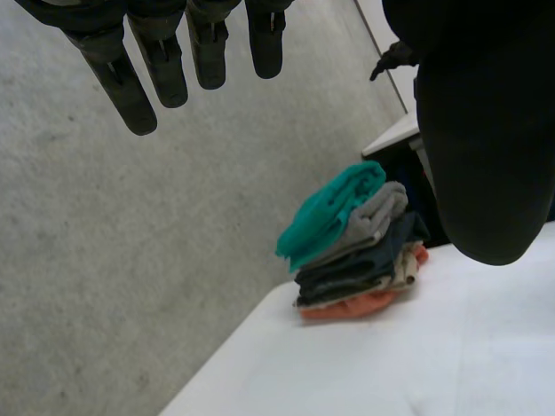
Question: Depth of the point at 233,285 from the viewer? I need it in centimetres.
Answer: 89.8 cm from the camera.

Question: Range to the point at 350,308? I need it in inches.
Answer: It's about 24.0 in away.

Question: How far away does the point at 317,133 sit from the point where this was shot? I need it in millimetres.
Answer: 1455 mm or so.

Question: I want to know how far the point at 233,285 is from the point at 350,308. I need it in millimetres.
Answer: approx 377 mm

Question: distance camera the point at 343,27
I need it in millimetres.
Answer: 2073 mm, roughly.

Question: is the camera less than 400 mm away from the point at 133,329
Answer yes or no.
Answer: No

